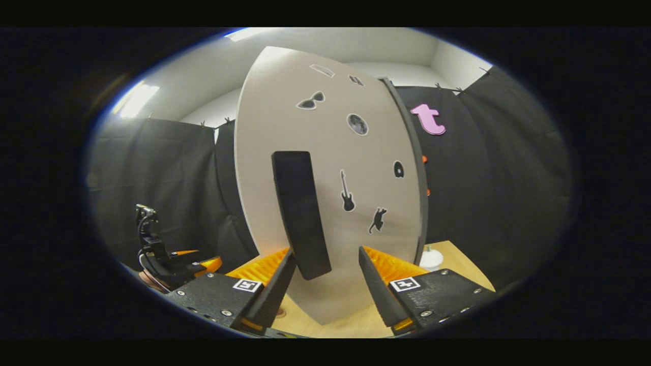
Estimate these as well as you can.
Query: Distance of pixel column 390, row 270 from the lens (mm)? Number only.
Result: 95
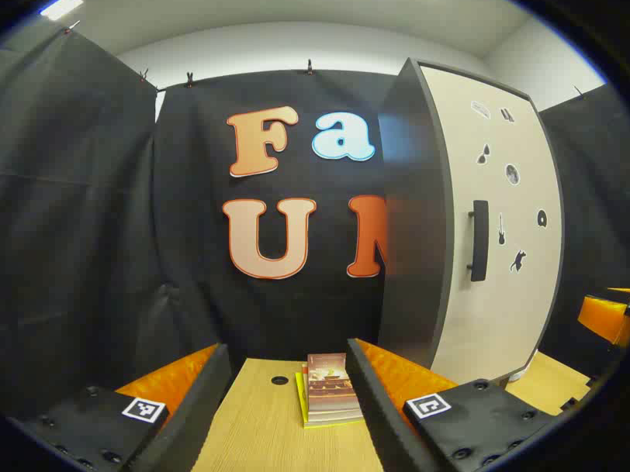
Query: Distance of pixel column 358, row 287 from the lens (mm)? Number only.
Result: 866
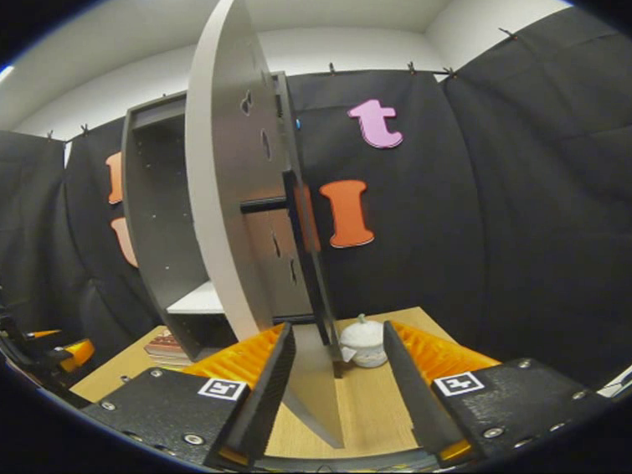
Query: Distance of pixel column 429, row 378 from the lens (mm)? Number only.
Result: 80
